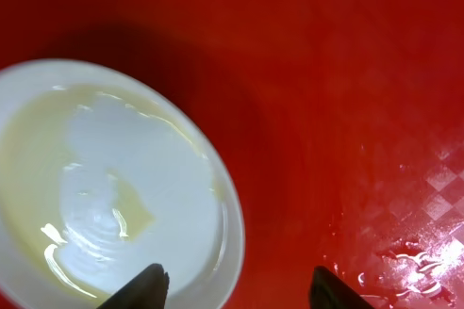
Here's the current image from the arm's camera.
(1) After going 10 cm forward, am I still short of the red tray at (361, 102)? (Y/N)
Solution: N
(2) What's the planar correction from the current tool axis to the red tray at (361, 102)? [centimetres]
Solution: 6.4 right / 3.7 up
